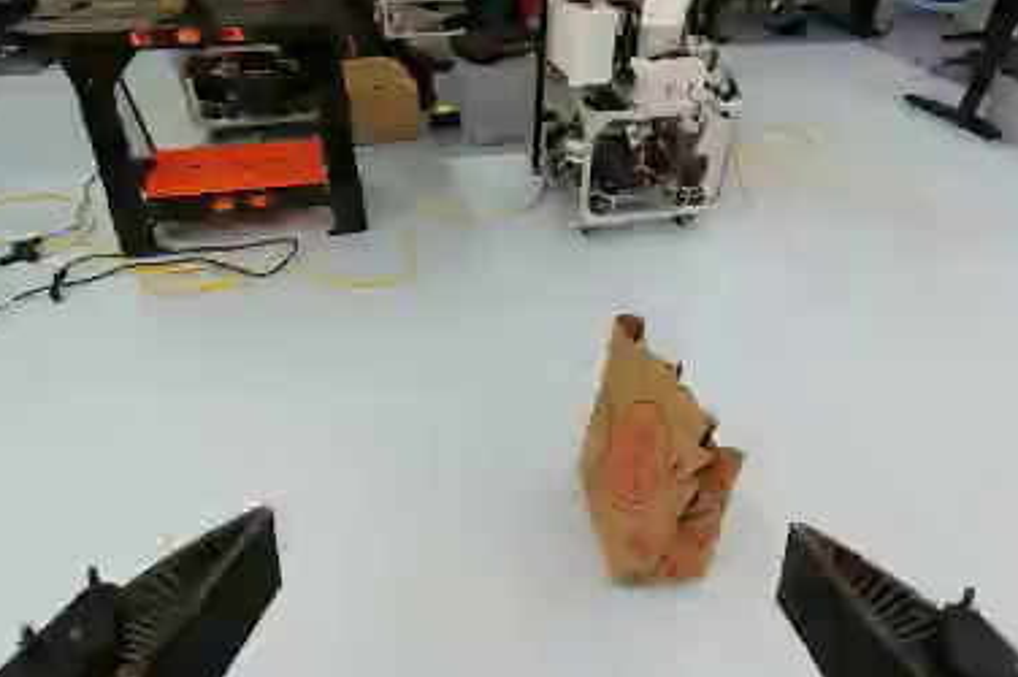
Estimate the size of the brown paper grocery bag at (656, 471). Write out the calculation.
True size ≈ 37.6 cm
Edges: (629, 584), (681, 373)
Apparent size = √((681 − 629)² + (584 − 373)²) = 217 px
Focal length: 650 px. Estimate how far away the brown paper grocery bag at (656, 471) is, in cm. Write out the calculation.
Distance from the camera = focal length × true size ÷ apparent size = 650 × 37.6 ÷ 217 = 112.6 cm
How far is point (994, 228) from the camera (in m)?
2.27
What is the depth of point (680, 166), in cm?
208.3
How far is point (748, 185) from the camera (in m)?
2.48
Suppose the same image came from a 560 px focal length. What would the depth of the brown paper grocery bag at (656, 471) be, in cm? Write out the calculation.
Distance from the camera = focal length × true size ÷ apparent size = 560 × 37.6 ÷ 217 = 97.0 cm
